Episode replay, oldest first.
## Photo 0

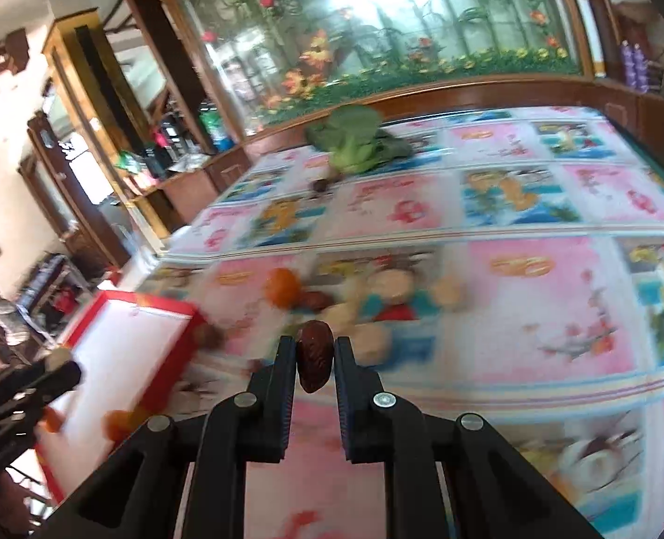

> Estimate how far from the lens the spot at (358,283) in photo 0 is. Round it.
9 in.
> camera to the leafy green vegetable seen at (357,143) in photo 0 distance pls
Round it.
14 in.
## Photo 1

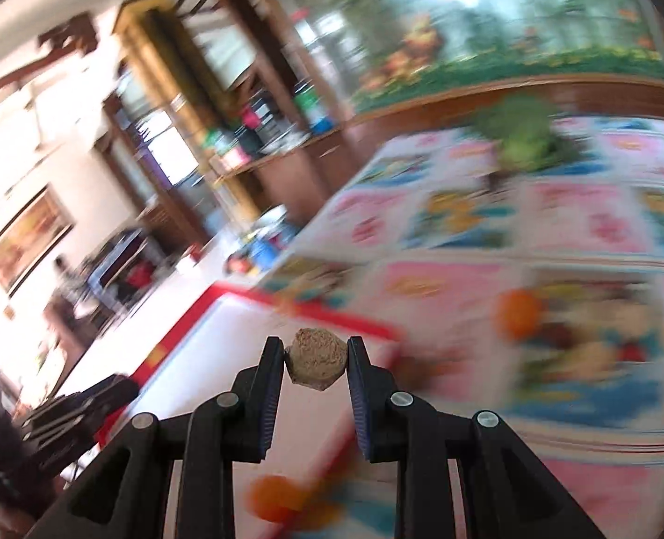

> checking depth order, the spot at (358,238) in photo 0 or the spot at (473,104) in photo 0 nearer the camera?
The spot at (358,238) in photo 0.
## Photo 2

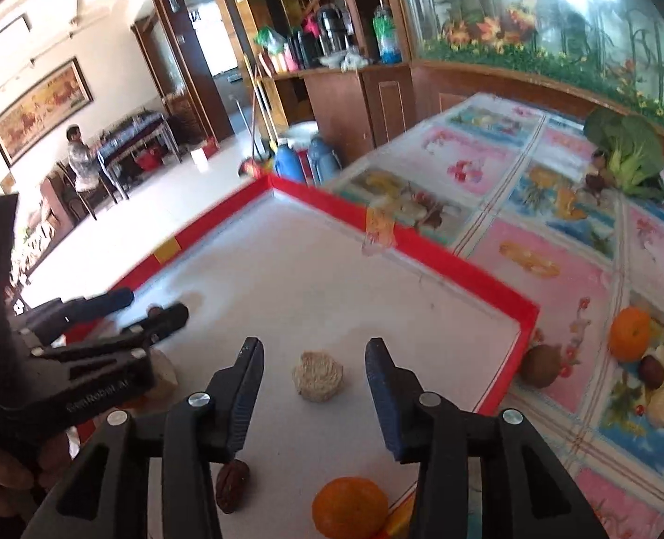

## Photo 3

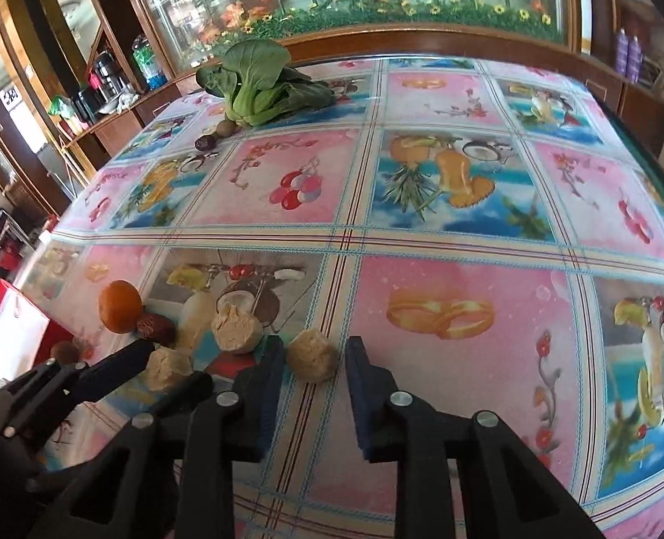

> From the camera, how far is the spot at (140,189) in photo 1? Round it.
138 in.
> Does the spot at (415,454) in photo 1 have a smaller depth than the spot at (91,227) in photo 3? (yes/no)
Yes.
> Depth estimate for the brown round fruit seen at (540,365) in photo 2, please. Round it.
4 in.
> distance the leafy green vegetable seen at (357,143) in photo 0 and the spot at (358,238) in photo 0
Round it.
7 in.
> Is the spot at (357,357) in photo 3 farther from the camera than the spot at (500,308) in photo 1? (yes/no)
No.
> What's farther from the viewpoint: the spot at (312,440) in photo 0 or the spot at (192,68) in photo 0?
The spot at (192,68) in photo 0.
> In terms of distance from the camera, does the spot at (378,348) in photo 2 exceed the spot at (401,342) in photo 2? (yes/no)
No.
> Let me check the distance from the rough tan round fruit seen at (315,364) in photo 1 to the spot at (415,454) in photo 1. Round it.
2 in.
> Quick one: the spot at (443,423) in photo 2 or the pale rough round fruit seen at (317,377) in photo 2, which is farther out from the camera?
The pale rough round fruit seen at (317,377) in photo 2.
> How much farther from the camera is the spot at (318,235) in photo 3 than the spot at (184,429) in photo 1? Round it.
4 in.
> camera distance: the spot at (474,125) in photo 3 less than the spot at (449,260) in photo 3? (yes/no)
No.
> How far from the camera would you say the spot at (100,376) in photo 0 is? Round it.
9 in.
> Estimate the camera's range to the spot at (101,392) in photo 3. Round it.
4 in.
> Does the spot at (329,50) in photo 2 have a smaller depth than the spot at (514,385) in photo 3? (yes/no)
No.
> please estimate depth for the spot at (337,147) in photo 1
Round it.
52 in.
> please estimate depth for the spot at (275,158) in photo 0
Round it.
24 in.
